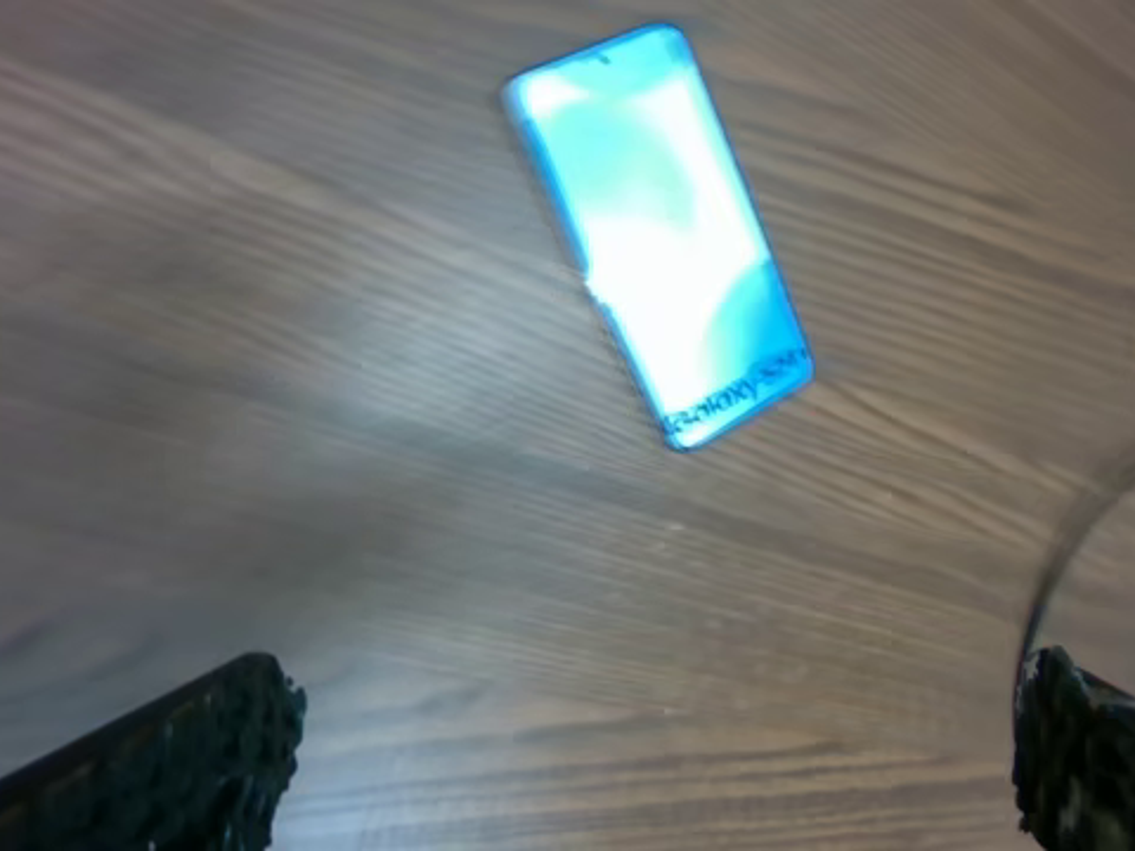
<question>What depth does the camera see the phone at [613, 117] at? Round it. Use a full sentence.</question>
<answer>The estimated depth of the phone at [613, 117] from the camera is 29 cm.</answer>
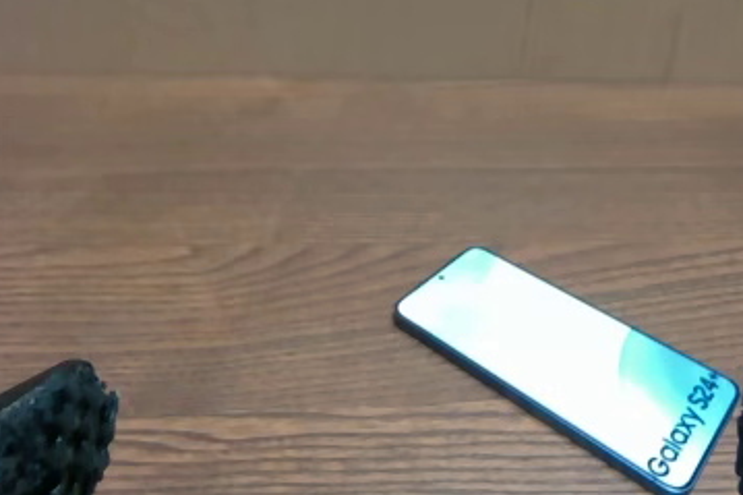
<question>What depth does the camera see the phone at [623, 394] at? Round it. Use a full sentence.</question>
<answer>The estimated depth of the phone at [623, 394] from the camera is 31 cm.</answer>
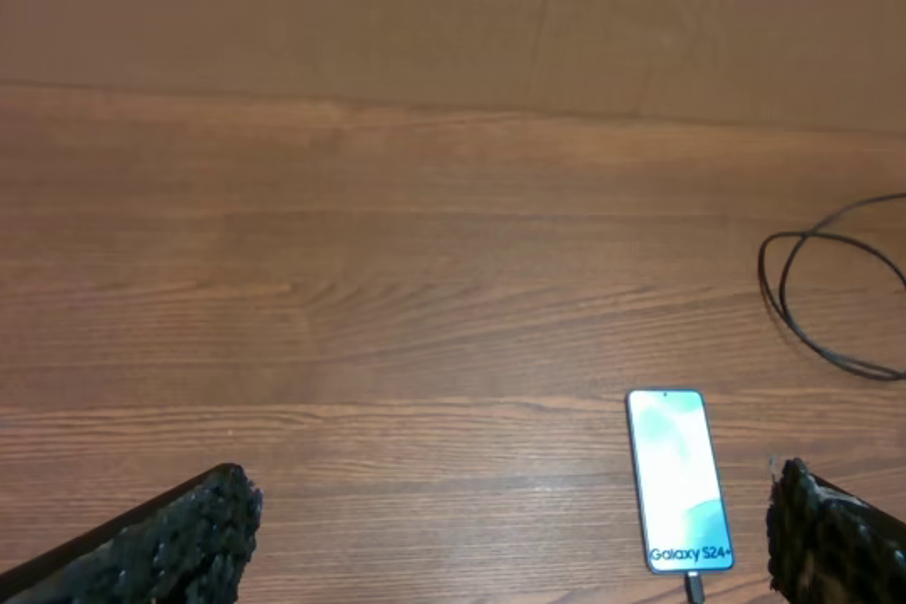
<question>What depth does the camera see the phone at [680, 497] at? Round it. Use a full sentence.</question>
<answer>The estimated depth of the phone at [680, 497] from the camera is 48 cm.</answer>
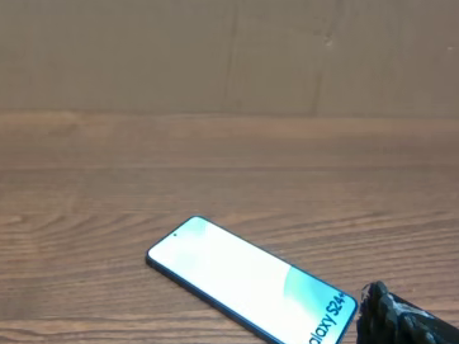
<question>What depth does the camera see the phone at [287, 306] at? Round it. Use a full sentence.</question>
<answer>The estimated depth of the phone at [287, 306] from the camera is 31 cm.</answer>
